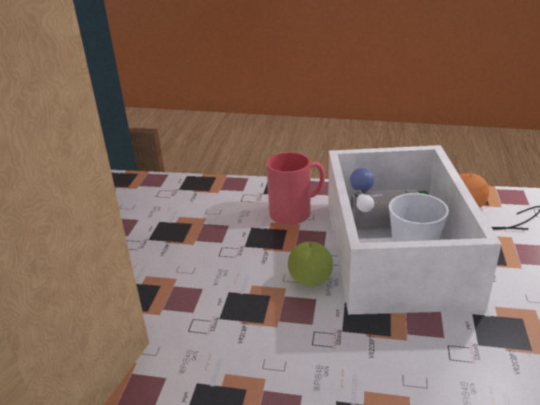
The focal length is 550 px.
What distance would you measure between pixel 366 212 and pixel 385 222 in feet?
0.127

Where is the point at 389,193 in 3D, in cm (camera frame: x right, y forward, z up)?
(20.8, 97.5, 1.6)

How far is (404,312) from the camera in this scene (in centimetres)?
82.2

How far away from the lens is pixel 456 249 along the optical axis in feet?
2.498

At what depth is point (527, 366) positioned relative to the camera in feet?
2.400

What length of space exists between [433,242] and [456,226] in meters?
0.155

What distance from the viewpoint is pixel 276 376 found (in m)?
0.730

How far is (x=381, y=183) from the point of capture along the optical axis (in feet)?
3.401

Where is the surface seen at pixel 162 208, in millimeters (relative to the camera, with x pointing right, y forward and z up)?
(-216, 1098, -12)

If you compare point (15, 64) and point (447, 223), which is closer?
point (15, 64)

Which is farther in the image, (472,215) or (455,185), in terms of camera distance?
(455,185)

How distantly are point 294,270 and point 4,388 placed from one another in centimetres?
44.9

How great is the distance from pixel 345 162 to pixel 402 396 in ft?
1.465

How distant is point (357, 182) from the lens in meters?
0.967

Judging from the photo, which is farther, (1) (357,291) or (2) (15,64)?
(1) (357,291)

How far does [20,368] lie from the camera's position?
0.545m

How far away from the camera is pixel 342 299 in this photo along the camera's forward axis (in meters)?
0.852
